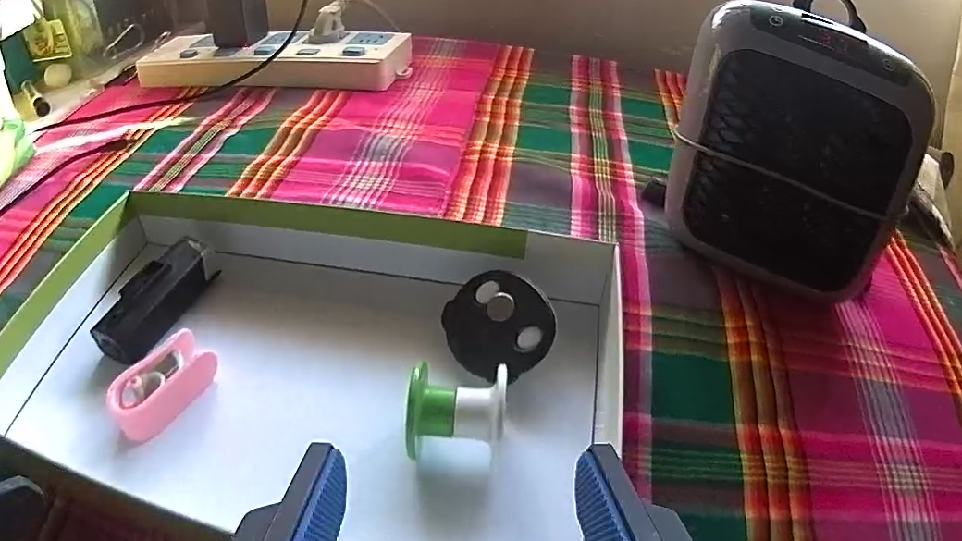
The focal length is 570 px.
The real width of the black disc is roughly 4.1cm.
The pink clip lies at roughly 18.5cm from the camera.
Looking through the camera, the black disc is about 20.6cm away.
